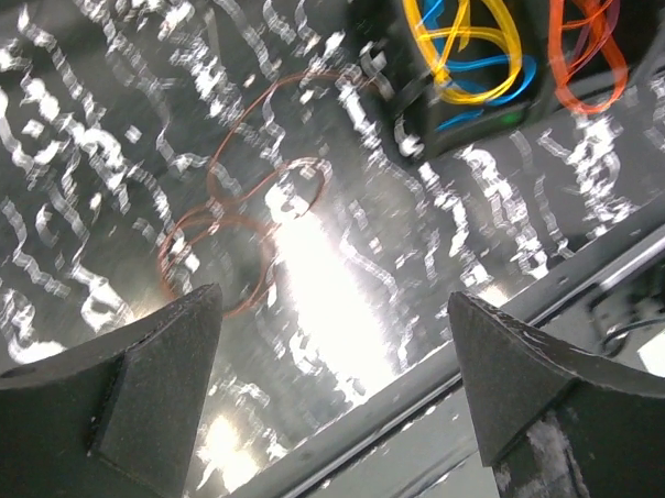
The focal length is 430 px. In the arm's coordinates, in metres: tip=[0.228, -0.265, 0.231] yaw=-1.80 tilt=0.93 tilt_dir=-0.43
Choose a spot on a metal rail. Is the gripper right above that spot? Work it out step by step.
Metal rail: at (519, 307)
Where the gripper would land: (275, 274)
Offset right in the picture ≈ 0.240 m
Offset up in the picture ≈ -0.033 m
Picture right, in the arm's axes = (cos(yaw), sin(yaw)) = (cos(-1.80), sin(-1.80)) = (-0.227, -0.974)
Picture up, in the arm's axes = (-sin(yaw), cos(yaw)) = (0.974, -0.227)
Move = offset right * picture right + offset up * picture up = 0.240 * (-0.227, -0.974) + (-0.033) * (0.974, -0.227) = (-0.087, -0.226) m
Goal = tip + move = (0.228, -0.265) + (-0.087, -0.226) = (0.141, -0.491) m
Length of the move = sqrt((-0.087)^2 + (-0.226)^2) = 0.242 m
Lined up (within 0.02 m)? 0.242 >= 0.02, so no
